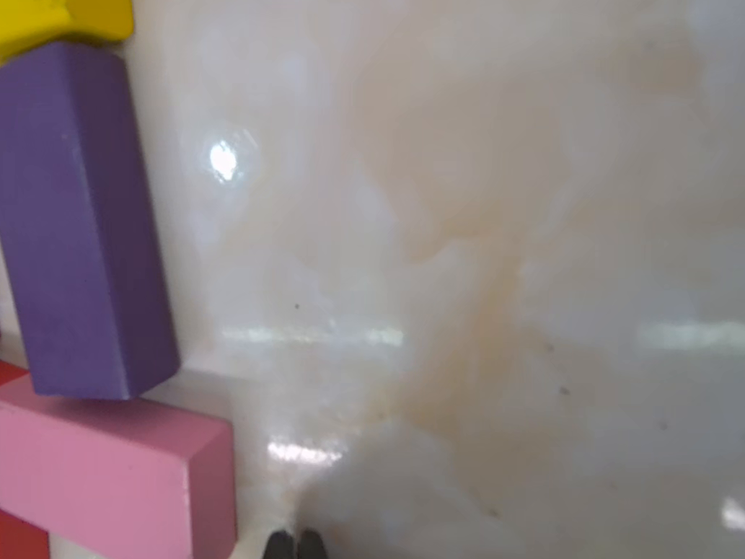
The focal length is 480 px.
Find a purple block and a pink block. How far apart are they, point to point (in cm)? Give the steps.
Purple block: pixel (51, 104), depth ≈ 8.6 cm
Pink block: pixel (118, 474), depth ≈ 9.7 cm
Gap across the image ≈ 6.6 cm
Depth gap = 9.7 - 8.6 = 1.1 cm
Straight-line distance = √(gap across the image² + depth gap²) = √(6.6² + 1.1²) = 6.7 cm
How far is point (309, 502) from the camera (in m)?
0.099
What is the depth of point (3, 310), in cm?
12.9
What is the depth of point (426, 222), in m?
0.079
